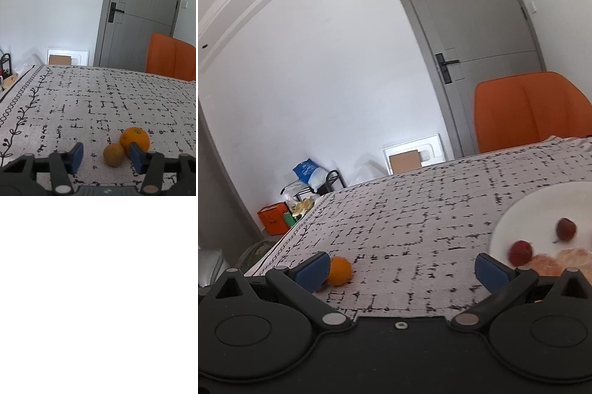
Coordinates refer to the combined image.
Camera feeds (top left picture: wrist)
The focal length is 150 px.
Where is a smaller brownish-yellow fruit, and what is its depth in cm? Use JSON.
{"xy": [114, 155], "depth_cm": 15.8}
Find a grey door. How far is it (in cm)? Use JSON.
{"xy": [139, 22], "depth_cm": 142.3}
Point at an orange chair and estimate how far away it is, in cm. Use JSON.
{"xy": [175, 60], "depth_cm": 76.7}
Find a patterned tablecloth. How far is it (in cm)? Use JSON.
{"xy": [88, 100], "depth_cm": 27.3}
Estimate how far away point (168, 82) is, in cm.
45.8
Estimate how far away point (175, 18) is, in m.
1.403
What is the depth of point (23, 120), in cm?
19.7
